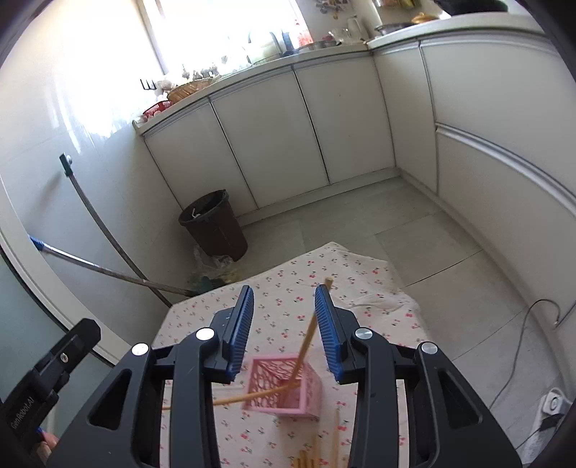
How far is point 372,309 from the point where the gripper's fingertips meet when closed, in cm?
29.2

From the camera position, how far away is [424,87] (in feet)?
1.801

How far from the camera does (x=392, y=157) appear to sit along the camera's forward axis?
1.076 meters

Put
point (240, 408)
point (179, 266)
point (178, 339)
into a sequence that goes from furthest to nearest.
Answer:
point (179, 266) > point (178, 339) > point (240, 408)

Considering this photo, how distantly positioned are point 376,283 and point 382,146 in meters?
0.899

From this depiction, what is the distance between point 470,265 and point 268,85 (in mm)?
1106

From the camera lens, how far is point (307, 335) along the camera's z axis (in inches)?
8.89

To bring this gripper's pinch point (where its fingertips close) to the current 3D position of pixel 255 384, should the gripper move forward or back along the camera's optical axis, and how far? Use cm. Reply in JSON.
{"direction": "forward", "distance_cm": 10.6}

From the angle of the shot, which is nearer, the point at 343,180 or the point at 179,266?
the point at 179,266

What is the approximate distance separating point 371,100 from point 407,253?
0.756 m

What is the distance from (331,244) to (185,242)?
0.830m

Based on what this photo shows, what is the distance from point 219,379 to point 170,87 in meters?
1.750

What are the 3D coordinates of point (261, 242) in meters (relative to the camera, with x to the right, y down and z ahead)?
(-0.117, 0.021, 1.126)

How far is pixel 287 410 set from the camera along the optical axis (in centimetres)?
18.9

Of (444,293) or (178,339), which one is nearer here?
(178,339)

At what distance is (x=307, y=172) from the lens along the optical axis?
1108 millimetres

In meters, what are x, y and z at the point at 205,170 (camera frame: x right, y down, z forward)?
(-0.401, -0.341, 1.045)

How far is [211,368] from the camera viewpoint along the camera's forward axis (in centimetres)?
6.5

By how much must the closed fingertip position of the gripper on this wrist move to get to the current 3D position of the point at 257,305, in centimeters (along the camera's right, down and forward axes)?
(-5.6, 10.7, 32.2)

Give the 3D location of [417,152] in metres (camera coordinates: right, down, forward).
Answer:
(0.606, -0.388, 0.827)

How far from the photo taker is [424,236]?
0.770 meters

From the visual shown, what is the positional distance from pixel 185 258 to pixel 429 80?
1312 millimetres

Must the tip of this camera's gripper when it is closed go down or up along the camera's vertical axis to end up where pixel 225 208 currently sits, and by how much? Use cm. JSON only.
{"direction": "up", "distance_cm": 16.3}

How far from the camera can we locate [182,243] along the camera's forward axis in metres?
1.059

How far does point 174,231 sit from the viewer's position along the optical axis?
102.3cm

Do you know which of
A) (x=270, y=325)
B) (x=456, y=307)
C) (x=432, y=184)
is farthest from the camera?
(x=432, y=184)

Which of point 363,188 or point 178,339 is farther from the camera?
point 363,188
